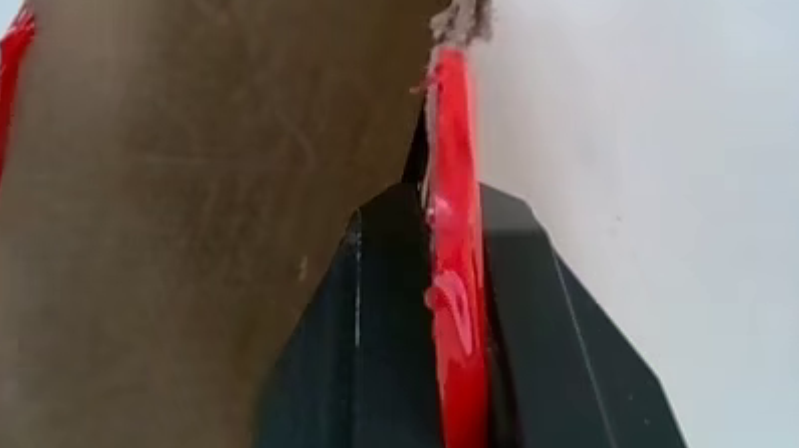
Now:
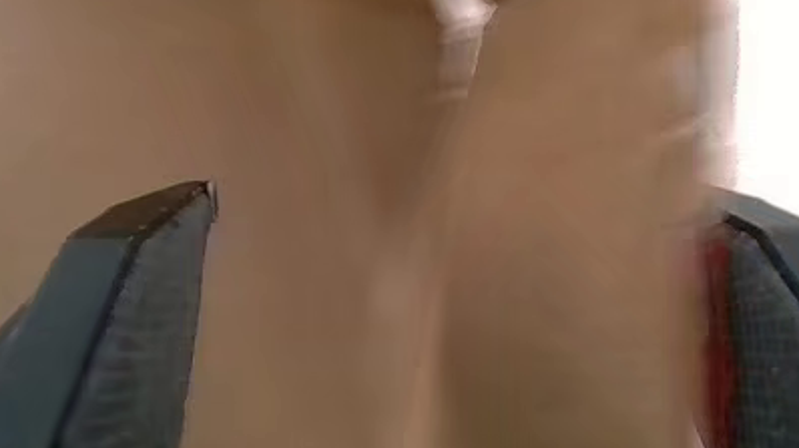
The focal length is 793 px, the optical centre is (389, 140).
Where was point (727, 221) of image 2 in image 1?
on the gripper
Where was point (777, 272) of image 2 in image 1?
on the gripper
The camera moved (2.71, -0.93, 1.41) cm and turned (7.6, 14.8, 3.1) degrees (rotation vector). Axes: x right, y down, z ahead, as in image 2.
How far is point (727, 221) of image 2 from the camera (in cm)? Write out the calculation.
Match in image 1: it moves with the camera, so can't triangulate
Estimated depth ≈ 8.5 cm
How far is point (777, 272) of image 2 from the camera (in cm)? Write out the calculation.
Match in image 1: it moves with the camera, so can't triangulate
Estimated depth ≈ 7.5 cm
